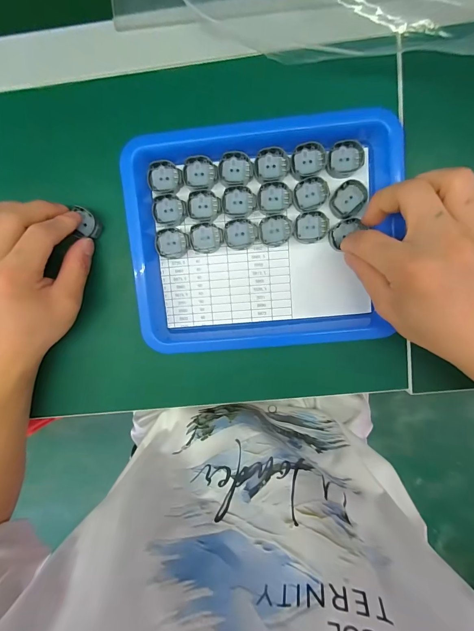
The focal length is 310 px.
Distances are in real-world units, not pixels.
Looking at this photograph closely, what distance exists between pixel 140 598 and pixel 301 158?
321 millimetres

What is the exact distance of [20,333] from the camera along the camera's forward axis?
9.48 inches

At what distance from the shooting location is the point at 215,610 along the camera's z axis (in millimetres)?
179

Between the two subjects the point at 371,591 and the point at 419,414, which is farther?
the point at 419,414

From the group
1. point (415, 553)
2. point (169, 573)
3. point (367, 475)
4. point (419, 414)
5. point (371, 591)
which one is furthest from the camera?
point (419, 414)

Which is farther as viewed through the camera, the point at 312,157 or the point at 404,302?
the point at 312,157

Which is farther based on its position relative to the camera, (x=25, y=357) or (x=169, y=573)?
(x=25, y=357)

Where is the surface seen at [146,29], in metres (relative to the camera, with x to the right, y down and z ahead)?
(-0.072, -0.228, 0.248)

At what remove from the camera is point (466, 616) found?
0.201 meters

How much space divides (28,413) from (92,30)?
1.092 feet

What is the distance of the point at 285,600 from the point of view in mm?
183

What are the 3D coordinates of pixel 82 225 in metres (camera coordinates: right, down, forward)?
(-0.133, -0.078, 0.269)

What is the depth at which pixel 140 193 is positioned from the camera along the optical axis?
0.831 feet

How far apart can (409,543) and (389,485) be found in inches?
3.27

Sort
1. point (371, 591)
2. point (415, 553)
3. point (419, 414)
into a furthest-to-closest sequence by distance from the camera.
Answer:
point (419, 414) > point (415, 553) > point (371, 591)

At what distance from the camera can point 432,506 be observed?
1.097 meters

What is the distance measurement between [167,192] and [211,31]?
0.411ft

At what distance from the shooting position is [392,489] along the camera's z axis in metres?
0.329

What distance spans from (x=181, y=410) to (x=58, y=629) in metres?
0.187

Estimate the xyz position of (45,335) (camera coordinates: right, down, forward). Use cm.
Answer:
(-15.7, 1.7, 25.6)

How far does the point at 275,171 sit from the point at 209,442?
0.825ft

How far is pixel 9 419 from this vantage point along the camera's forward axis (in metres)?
0.277

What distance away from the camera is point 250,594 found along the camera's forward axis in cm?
18.9
